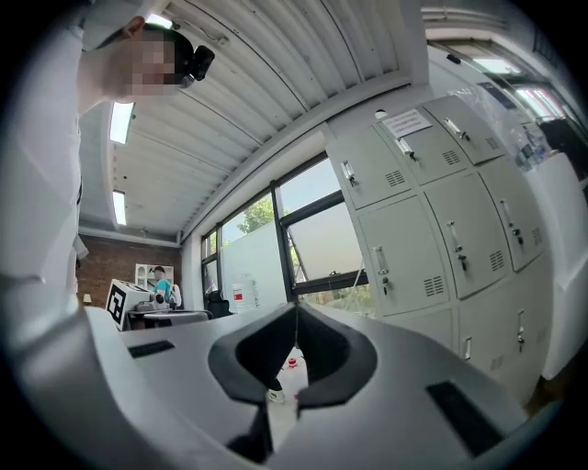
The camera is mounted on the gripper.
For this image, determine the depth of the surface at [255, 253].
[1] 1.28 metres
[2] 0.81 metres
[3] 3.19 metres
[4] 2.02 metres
4
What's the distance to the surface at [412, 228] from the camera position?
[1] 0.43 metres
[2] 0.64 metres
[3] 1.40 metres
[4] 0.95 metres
1
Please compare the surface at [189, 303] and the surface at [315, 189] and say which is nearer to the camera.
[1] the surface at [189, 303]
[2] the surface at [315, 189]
2
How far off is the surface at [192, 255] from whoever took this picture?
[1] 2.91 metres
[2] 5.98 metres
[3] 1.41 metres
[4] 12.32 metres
1
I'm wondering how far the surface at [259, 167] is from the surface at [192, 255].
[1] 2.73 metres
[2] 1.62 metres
1
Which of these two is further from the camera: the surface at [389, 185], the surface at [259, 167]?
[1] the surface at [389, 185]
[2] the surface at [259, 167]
2
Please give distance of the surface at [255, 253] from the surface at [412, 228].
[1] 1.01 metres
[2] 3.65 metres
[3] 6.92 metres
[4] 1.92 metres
4
